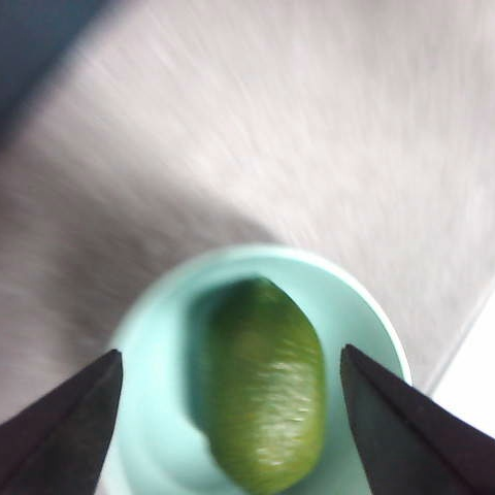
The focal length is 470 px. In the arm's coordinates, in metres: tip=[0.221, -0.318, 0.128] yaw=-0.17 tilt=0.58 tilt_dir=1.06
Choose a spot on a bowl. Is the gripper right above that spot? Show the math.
Bowl: at (158, 454)
Spot straight below the gripper: (194, 351)
Gap right in the picture ≈ -0.014 m
Gap up in the picture ≈ -0.044 m
Picture right, in the arm's axes = (cos(yaw), sin(yaw)) = (cos(-0.17), sin(-0.17)) = (0.986, -0.169)
Picture up, in the arm's axes = (-sin(yaw), cos(yaw)) = (0.169, 0.986)
Move = gap right · picture right + gap up · picture up = -0.014 · (0.986, -0.169) + (-0.044) · (0.169, 0.986) = (-0.021, -0.041) m
Target = tip + move = (0.221, -0.318) + (-0.021, -0.041) = (0.200, -0.359) m
Length of the move = √((-0.021)² + (-0.041)²) = 0.046 m
Lined up (within 0.02 m)? 0.046 ≥ 0.02, so no
